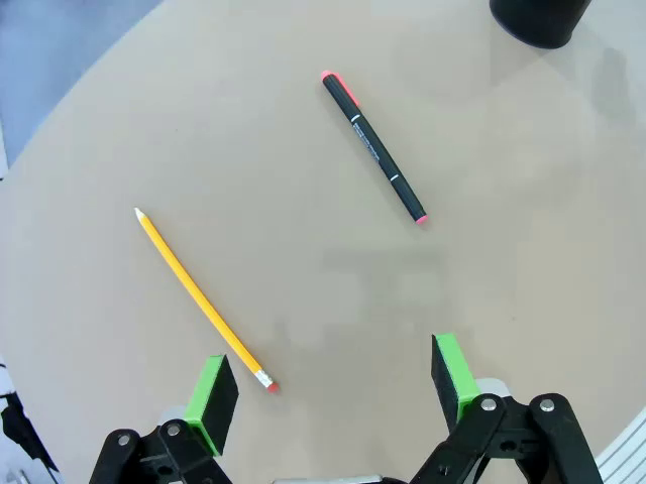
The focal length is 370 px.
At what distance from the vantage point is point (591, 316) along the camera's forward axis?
0.217m

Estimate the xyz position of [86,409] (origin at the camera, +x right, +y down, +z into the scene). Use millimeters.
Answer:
(-230, 156, 276)

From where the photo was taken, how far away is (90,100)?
0.312 metres

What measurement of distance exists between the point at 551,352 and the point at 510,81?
209 millimetres

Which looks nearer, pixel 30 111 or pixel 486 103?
pixel 486 103

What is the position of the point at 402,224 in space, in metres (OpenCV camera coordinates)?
(0.053, -0.017, 0.248)

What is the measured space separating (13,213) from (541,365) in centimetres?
54.6

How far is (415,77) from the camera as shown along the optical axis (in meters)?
0.257

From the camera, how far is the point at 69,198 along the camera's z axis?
0.302m

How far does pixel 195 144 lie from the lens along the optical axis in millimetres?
281

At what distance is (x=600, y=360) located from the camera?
21.2 centimetres

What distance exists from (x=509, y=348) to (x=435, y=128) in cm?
16.6

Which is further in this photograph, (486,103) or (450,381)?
(486,103)

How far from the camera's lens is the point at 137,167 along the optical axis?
0.289 m

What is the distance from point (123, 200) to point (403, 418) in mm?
288

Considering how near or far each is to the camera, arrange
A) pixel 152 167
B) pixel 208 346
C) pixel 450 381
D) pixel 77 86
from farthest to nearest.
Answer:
pixel 77 86 → pixel 152 167 → pixel 208 346 → pixel 450 381

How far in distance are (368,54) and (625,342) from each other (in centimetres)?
30.7

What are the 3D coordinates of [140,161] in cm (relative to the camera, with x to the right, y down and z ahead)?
(-16.2, -7.6, 28.9)

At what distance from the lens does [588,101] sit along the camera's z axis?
231 millimetres

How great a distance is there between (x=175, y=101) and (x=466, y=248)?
0.888ft

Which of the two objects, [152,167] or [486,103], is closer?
[486,103]

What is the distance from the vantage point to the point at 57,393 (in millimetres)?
284

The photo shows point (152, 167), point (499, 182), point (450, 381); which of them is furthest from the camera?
point (152, 167)
